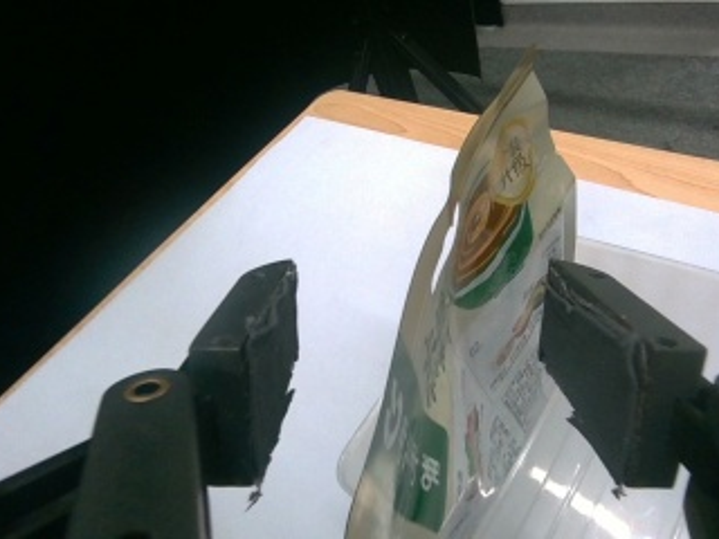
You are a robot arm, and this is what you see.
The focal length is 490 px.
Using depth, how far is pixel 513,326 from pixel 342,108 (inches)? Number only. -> 15.9
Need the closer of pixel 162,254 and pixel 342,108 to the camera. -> pixel 162,254
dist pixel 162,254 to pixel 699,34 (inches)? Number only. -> 60.5
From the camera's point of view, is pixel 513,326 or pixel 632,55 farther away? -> pixel 632,55
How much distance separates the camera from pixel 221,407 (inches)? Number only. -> 2.8
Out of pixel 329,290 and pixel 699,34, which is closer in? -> pixel 329,290
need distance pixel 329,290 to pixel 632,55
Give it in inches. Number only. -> 55.8
